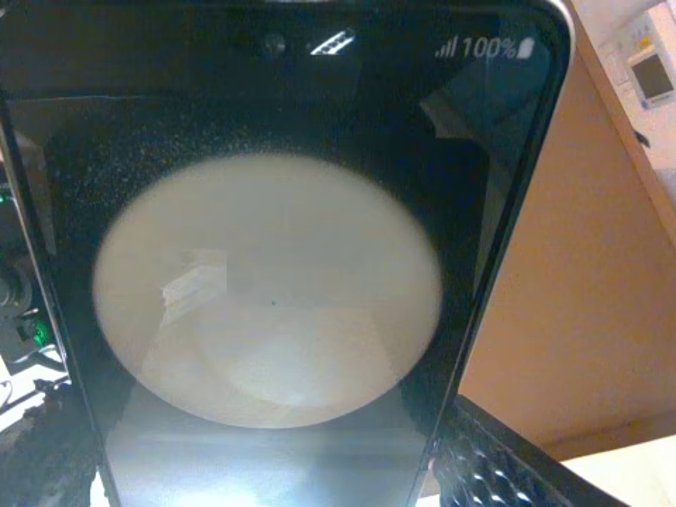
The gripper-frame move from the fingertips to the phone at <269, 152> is 0.001m right, 0.057m up and 0.009m back.
